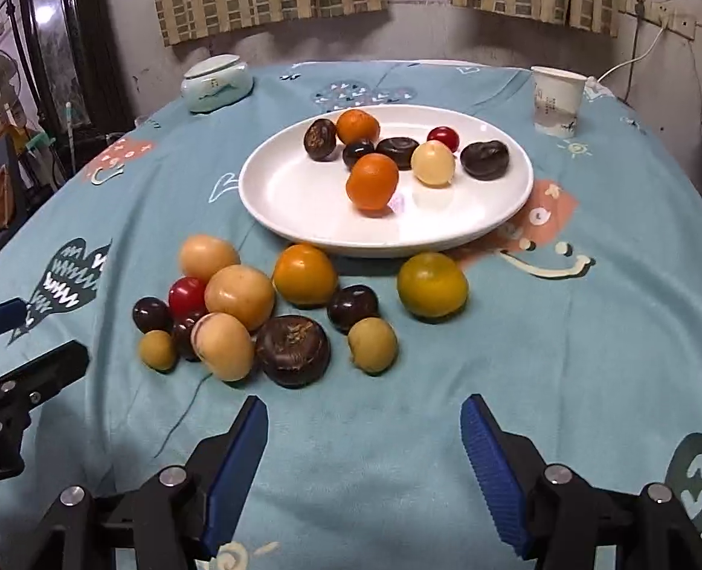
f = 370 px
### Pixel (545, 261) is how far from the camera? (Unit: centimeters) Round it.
about 24cm

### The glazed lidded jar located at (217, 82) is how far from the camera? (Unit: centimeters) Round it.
about 55cm

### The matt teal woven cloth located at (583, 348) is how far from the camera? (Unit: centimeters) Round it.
about 19cm

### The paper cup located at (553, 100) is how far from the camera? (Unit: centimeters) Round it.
about 36cm

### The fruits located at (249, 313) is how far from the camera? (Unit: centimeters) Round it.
about 22cm

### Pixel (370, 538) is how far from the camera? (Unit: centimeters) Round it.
about 14cm

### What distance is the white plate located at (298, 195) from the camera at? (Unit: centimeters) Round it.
about 33cm

